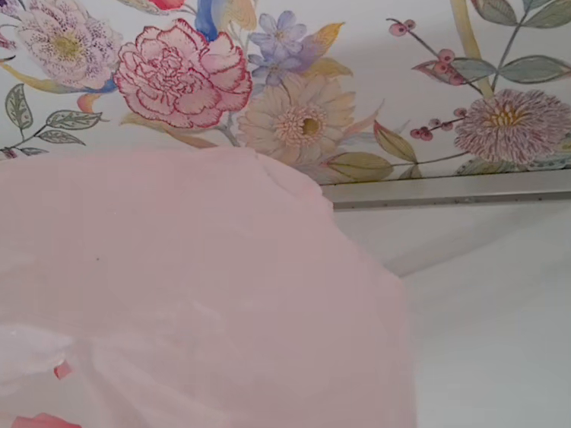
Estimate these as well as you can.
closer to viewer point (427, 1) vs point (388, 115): Point (427, 1)
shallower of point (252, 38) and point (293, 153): Point (252, 38)
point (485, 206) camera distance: 49.5 cm
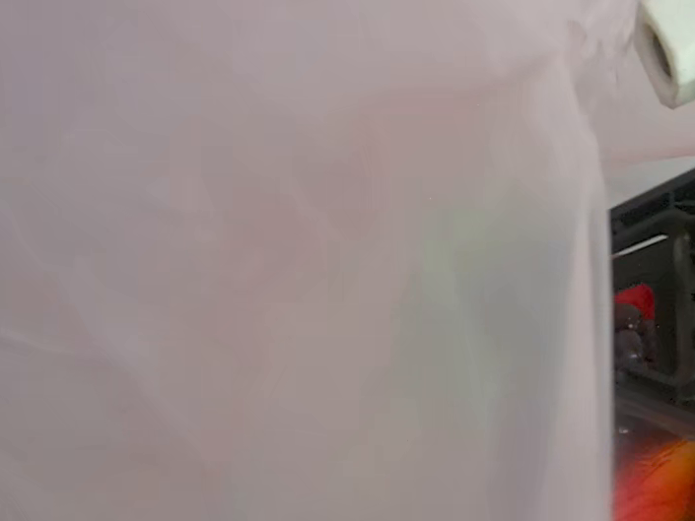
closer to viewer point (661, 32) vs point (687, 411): Point (687, 411)
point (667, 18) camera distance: 18.0 cm
